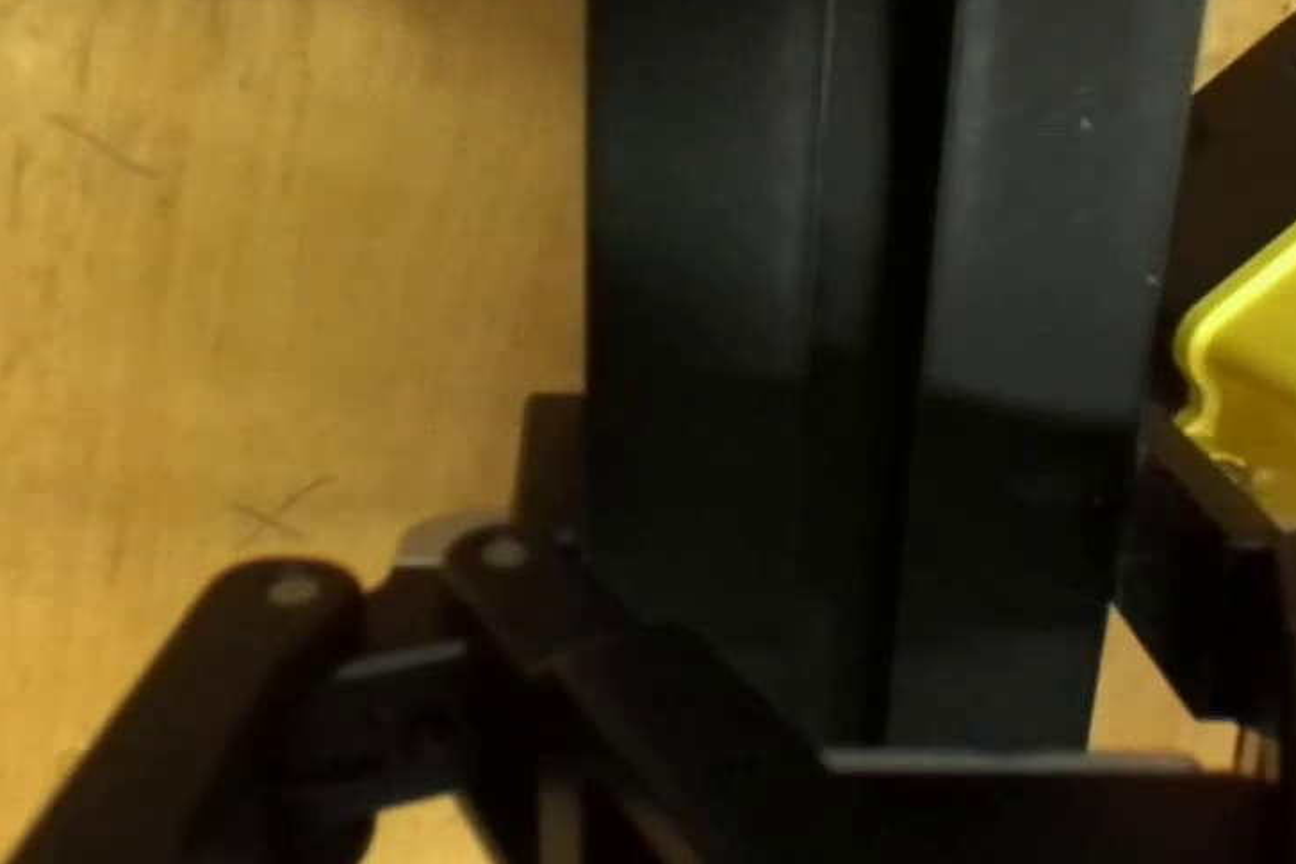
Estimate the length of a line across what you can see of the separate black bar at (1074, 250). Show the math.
Actual size ≈ 2.3 cm
Endpoints: (935, 238), (1164, 259)
Size in pixels = √((1164 - 935)² + (259 - 238)²) = 230 px
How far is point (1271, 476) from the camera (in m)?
0.167
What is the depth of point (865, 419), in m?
0.144
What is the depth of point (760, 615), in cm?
14.5
